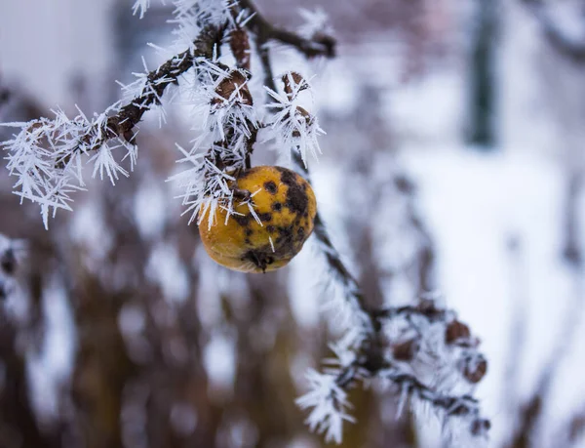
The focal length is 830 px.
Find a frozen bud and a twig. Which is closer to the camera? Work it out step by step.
Frozen bud: pixel (240, 48), depth ≈ 29.9 cm
Twig: pixel (159, 86), depth ≈ 25.8 cm
Comparison: 25.8 < 29.9
Answer: twig
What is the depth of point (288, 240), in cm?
26.8
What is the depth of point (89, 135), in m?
0.254
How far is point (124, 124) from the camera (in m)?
0.255
